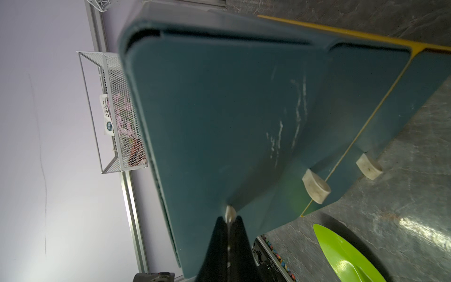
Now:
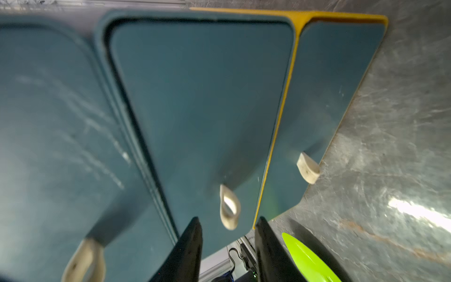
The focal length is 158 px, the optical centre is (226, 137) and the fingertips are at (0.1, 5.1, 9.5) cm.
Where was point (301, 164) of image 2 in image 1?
[363, 163]
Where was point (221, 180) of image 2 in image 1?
[310, 166]
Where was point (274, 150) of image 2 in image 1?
[351, 147]
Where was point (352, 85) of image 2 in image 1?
[423, 100]
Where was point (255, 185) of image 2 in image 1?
[325, 174]
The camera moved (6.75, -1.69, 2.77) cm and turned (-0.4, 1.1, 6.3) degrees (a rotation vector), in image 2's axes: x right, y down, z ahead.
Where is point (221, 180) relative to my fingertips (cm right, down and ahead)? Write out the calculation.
Same point in image 1: (310, 166)
Lens distortion: small
With the camera's turn undone = (310, 166) rotated by (0.4, -1.1, -6.3) degrees = (309, 155)
Disparity in x = 309 - 221 = 88 px
Pixels from centre = 309 - 226 = 83 px
Depth = (focal length * move right - pixels from centre * move ahead) / disparity = (158 * 6.75 - 83 * 2.77) / 88 = (1066.5 - 229.91) / 88 = 836.59 / 88 = 9.5 cm
Right of the camera: about -0.3 cm
Down from the camera: about 2.4 cm
Offset = (right, down, depth) - fingertips = (-0.3, 2.4, 9.5) - (0.1, 5.1, 9.5) = (-0.4, -2.7, 0.0) cm
Between the fingers? no
